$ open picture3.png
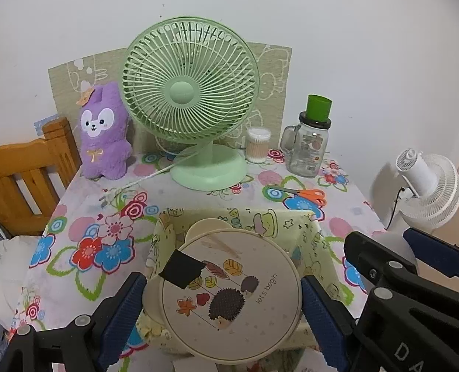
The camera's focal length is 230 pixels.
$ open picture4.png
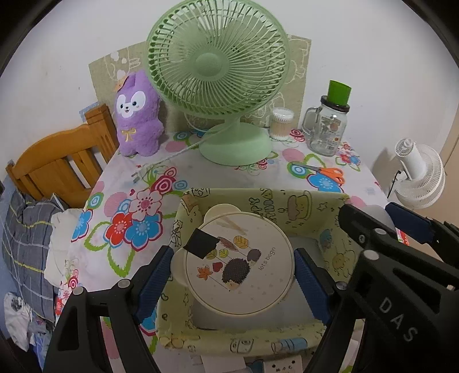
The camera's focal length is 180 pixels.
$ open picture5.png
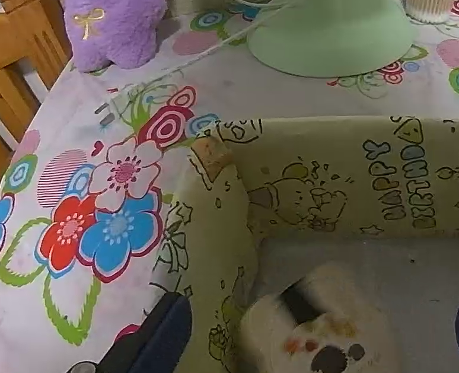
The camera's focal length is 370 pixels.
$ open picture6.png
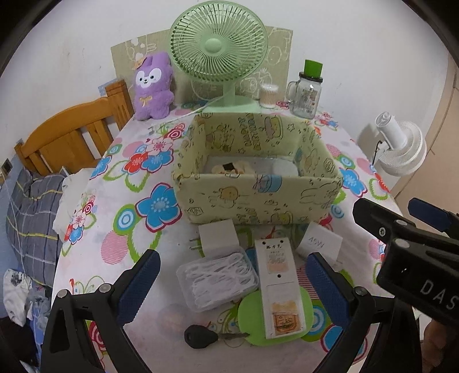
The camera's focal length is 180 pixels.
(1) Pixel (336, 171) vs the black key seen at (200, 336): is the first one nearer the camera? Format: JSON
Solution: {"answer": false}
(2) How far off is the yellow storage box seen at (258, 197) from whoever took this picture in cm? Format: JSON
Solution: {"answer_cm": 19.0}
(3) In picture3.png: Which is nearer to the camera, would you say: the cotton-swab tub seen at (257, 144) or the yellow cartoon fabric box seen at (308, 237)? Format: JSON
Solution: {"answer": "yellow cartoon fabric box"}
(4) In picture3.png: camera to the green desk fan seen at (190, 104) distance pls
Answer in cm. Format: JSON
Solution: {"answer_cm": 30.8}
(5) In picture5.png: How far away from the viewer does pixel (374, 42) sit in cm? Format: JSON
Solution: {"answer_cm": 30.4}
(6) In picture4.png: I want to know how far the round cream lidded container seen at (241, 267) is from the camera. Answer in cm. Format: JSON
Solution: {"answer_cm": 10.6}
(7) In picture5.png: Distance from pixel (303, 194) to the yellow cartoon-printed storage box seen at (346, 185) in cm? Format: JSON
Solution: {"answer_cm": 2.2}
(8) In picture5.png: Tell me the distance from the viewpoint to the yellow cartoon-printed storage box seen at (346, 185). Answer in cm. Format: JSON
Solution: {"answer_cm": 16.2}
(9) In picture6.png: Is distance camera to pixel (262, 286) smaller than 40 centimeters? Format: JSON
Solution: {"answer": true}
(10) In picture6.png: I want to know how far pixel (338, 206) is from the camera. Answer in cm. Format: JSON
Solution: {"answer_cm": 26.7}
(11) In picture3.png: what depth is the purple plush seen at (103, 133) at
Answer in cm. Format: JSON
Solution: {"answer_cm": 42.6}
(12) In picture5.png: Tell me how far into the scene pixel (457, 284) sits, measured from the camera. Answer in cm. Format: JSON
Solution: {"answer_cm": 16.8}
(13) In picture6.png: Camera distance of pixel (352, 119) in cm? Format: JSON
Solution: {"answer_cm": 59.3}
